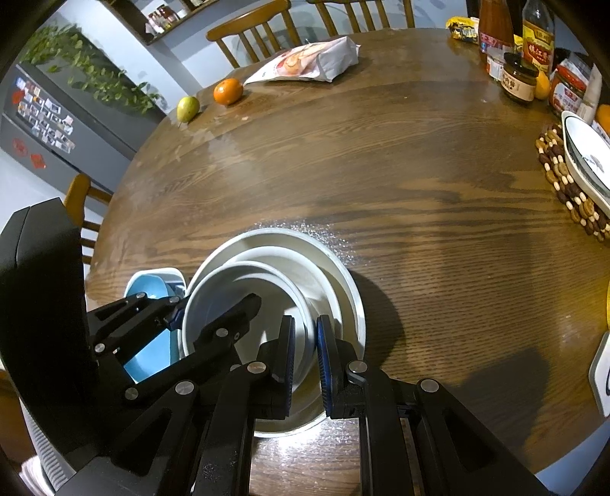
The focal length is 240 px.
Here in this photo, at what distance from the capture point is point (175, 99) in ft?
3.382

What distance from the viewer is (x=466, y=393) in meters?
0.123

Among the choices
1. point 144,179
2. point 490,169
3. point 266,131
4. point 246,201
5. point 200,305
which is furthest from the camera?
point 144,179

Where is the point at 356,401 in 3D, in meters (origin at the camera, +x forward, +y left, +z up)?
(0.066, -0.018, -0.046)

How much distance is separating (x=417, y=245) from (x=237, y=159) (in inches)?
10.05

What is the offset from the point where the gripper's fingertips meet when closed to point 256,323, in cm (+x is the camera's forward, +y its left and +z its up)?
(3.7, 3.5, -1.0)

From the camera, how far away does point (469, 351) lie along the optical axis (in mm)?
133

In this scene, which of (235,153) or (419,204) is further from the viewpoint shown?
(235,153)

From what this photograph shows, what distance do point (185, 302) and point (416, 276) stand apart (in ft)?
0.552

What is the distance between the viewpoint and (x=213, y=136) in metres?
0.352

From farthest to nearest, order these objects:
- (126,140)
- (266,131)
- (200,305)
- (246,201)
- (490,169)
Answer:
(126,140) > (266,131) > (246,201) > (490,169) > (200,305)

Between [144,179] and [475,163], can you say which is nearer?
[475,163]

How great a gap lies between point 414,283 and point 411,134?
0.546 ft

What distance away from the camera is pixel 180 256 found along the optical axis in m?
0.271

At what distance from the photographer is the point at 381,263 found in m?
0.182

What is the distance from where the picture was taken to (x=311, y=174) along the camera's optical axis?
0.785ft

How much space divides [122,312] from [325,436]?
0.174 metres

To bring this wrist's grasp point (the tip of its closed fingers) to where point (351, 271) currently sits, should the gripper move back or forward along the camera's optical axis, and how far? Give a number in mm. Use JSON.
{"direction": "forward", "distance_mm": 60}

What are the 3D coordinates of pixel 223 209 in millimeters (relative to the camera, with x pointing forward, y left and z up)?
(269, 96, 62)

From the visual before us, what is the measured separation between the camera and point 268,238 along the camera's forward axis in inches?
6.35

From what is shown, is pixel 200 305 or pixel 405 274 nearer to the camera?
pixel 200 305

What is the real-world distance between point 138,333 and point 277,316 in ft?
0.304

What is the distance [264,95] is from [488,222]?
40.5 centimetres

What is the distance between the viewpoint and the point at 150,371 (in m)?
0.221

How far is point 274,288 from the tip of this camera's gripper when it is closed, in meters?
0.030

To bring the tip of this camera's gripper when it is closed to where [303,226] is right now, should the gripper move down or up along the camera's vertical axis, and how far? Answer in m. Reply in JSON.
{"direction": "up", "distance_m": 0.069}

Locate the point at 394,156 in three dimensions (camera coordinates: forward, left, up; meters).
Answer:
(0.211, -0.094, 0.107)
